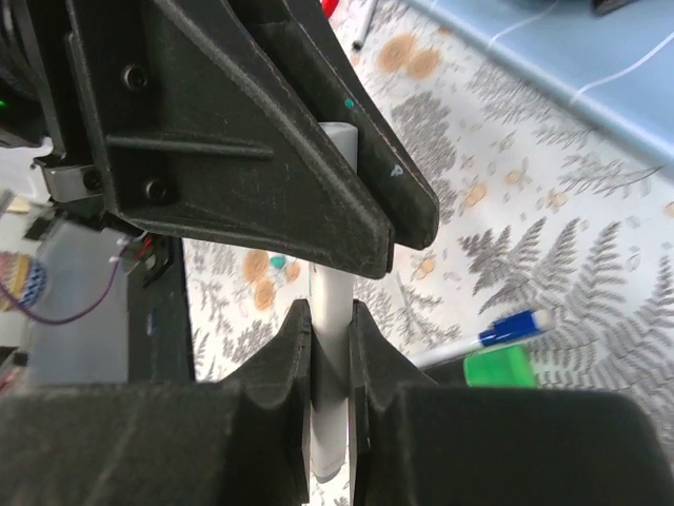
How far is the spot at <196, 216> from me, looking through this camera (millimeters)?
116 mm

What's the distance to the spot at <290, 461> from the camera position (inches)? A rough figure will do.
3 in

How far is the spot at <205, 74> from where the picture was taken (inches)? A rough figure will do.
4 in

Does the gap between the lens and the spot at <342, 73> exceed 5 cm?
yes

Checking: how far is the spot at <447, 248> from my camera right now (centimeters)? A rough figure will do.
28 cm

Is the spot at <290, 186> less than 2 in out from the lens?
no

